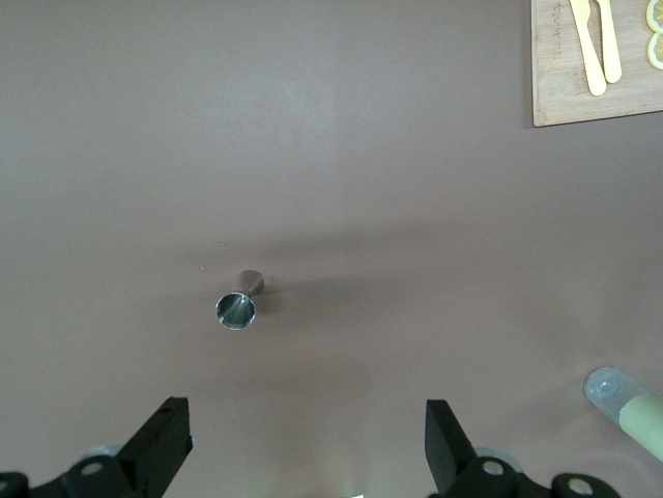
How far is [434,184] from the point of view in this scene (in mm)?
584

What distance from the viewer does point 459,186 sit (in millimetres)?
588

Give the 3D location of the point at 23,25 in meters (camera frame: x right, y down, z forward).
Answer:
(-0.392, -0.286, 0.503)

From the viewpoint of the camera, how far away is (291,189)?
573 millimetres

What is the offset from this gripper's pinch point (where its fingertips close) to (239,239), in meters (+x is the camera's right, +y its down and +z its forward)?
(-0.129, -0.083, 0.421)

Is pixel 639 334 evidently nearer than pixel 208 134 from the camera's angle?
No

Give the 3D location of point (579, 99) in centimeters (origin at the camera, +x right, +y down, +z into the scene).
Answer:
(33.9, -21.4, 55.1)

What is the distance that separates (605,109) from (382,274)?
390 millimetres

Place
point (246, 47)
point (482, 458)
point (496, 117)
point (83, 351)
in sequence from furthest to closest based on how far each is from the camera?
point (83, 351)
point (496, 117)
point (246, 47)
point (482, 458)

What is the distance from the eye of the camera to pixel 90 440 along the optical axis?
64.7 centimetres

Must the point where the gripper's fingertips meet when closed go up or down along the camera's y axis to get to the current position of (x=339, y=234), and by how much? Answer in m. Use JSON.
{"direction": "up", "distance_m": 0.090}

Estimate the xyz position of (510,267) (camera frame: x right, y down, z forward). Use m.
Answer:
(0.273, 0.021, 0.623)

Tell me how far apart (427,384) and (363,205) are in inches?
12.48

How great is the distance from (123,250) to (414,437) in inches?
21.96

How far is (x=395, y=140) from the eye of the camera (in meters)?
0.57

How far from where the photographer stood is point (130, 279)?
589mm

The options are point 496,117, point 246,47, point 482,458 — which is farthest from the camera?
point 496,117

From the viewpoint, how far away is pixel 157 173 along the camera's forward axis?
0.56 metres

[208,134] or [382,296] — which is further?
[382,296]

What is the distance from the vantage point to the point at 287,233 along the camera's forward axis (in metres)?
0.59

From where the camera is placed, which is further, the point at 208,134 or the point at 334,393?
the point at 334,393

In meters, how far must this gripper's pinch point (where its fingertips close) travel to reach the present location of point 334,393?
0.52

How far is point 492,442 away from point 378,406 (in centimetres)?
22.1

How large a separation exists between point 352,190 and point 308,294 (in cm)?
17.0

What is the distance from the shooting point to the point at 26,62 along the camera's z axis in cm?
51.2

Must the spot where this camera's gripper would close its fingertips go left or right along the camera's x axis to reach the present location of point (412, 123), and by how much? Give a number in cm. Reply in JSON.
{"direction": "right", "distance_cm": 11.9}

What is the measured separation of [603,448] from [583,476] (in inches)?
31.61
